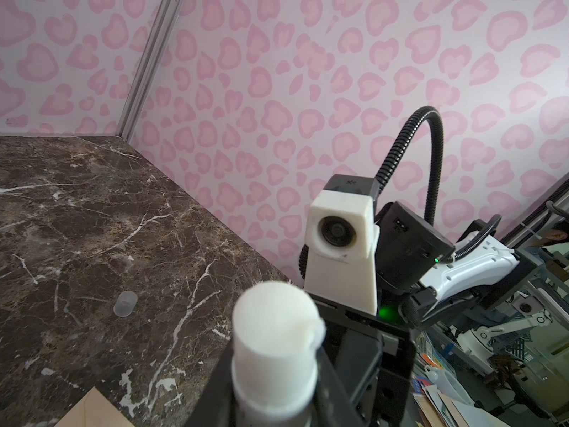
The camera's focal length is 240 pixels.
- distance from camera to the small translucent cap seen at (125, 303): 13 in
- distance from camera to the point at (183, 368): 13 in
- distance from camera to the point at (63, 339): 11 in
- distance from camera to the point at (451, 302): 13 in
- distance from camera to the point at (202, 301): 18 in
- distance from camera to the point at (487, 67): 22 in
